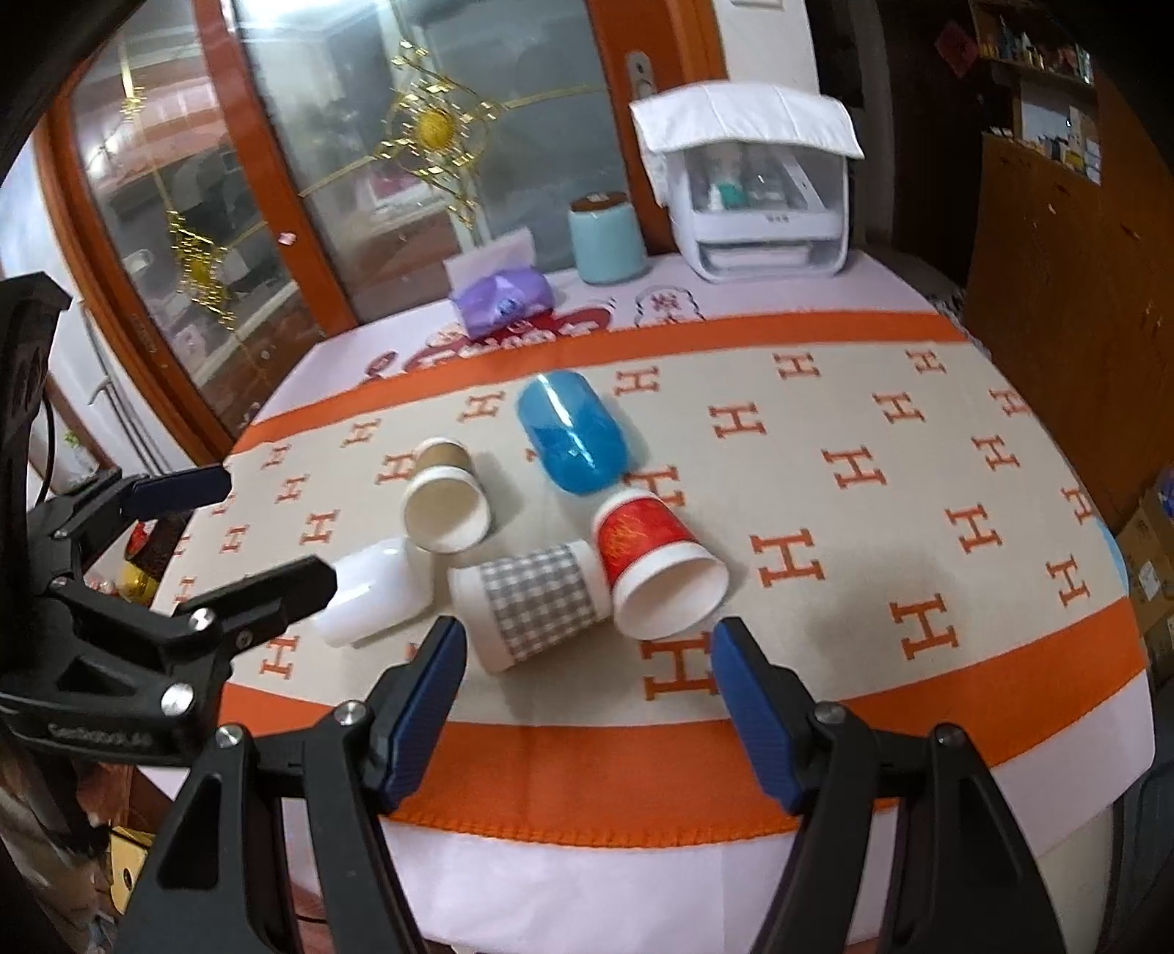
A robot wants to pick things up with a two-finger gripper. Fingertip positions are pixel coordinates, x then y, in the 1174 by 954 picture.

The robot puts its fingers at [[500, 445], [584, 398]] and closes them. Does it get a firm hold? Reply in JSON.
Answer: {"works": false, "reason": "finger_hits_object"}

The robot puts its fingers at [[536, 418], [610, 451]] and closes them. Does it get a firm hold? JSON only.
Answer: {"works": false, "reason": "too_narrow"}

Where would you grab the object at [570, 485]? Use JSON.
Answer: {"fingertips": [[523, 454], [617, 415]]}

